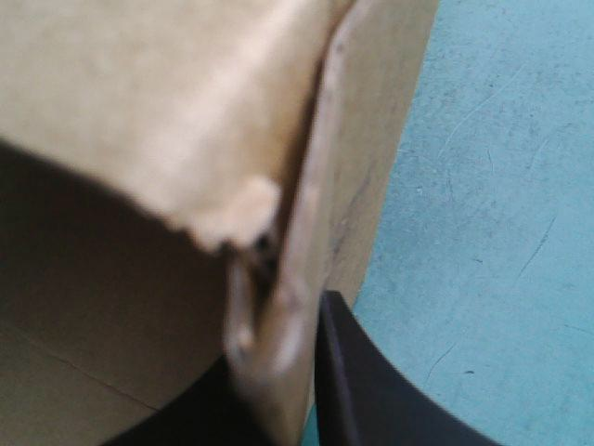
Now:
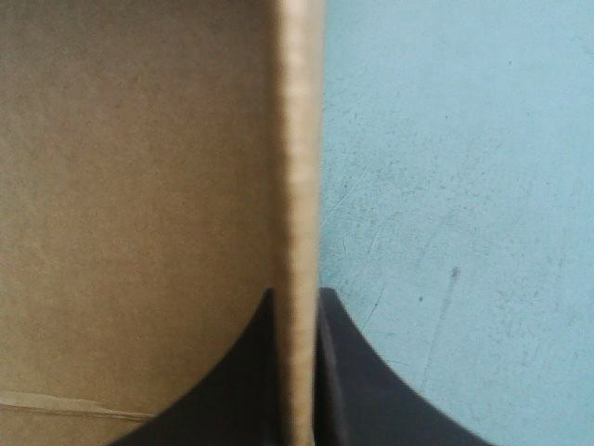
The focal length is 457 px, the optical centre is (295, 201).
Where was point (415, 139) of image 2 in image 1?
[589, 44]
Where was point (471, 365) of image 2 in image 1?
out of view
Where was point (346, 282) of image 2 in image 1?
[493, 203]
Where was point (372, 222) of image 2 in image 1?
[532, 132]
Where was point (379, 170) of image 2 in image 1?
[539, 72]
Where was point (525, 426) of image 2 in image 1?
out of view
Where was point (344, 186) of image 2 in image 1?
[489, 85]
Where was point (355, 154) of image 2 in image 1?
[503, 52]
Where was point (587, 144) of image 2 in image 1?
out of view
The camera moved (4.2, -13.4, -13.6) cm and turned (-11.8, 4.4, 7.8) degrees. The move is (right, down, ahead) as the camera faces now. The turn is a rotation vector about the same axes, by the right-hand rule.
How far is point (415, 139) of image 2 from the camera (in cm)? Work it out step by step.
In image 1: (589, 44)
Lens distortion: small
Corrected for the turn = (589, 44) rotated by (11.8, -4.4, -7.8) degrees = (538, -101)
Parallax in y = -101 - 139 = -240 px
Pixels from centre = -101 - 201 = -302 px
Depth = (focal length * move down - pixels from centre * move ahead) / parallax = (457 * (-13.4) - (-302) * (-13.6)) / (-240) = (-6123.8 - 4107.2) / (-240) = -10231 / (-240) = 42.6 cm
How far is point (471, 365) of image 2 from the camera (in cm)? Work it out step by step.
In image 1: out of view, so can't triangulate
Depth: about 37.2 cm
